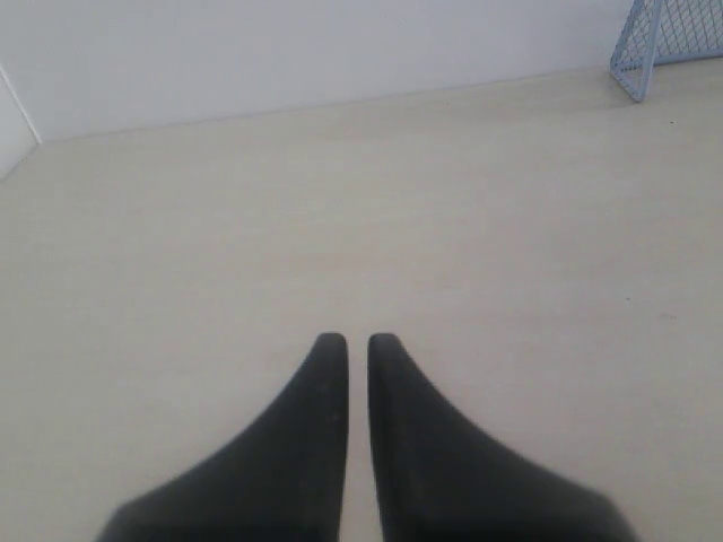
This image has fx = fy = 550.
1. So how far away from us is the spot at pixel 504,157 in this picture?
20.3 in
2. How far from the spot at pixel 504,157 is the spot at pixel 231,484?
19.2 in
3. I'd like to know which is nearer the camera: the spot at pixel 129,269 or the spot at pixel 163,166.
The spot at pixel 129,269
4. Is the spot at pixel 231,484 further back in the scene than the spot at pixel 167,88? (yes/no)
No
